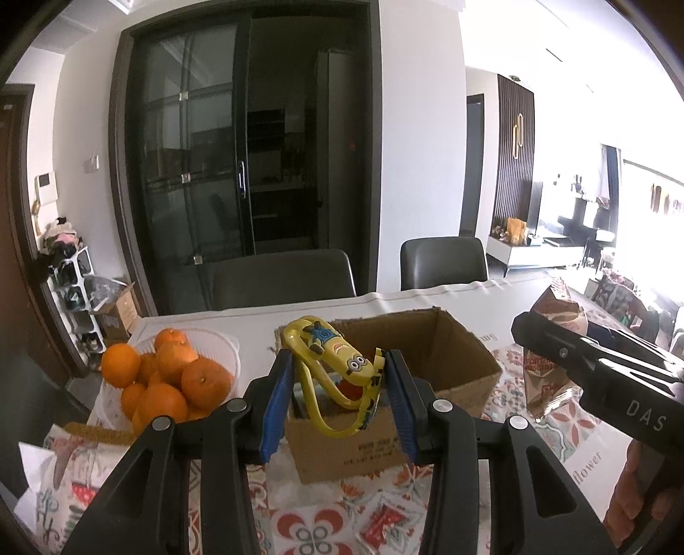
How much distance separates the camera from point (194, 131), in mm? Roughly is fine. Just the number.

1090

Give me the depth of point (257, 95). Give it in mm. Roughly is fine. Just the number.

1214

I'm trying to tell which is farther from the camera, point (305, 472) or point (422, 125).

point (422, 125)

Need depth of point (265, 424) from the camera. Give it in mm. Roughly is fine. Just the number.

66

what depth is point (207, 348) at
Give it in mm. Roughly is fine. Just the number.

426

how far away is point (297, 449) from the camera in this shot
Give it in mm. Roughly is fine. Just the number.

213

